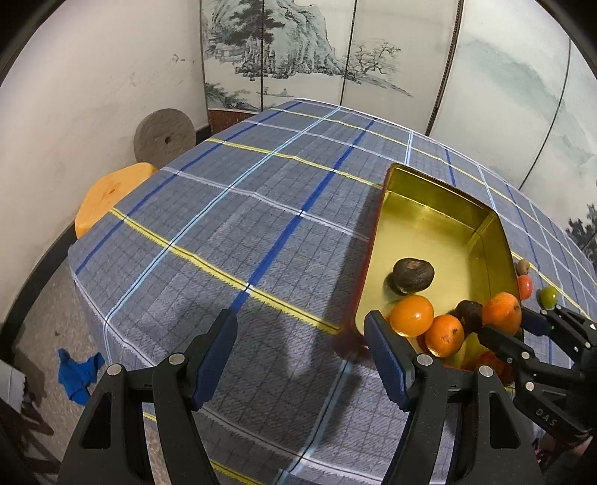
Give me the range from the camera to point (355, 132). No need to be exact.
Answer:
0.43 m
Point (455, 264) or point (274, 171): which one is farther away from the camera?
Answer:
point (274, 171)
Need to know if point (310, 124) is further from the camera than point (416, 105). (Y/N)
Answer:
N
Roughly how far is point (355, 132) from point (310, 124) in the actual scene? No need to be exact.
Answer:
0.10 m
Roughly how far is point (455, 264) from point (416, 105) in the actual scene? No need to be exact.
Answer:
0.82 m
What's the 3D distance point (216, 160) to point (430, 261)? No need to be exact.
Answer:
0.33 m
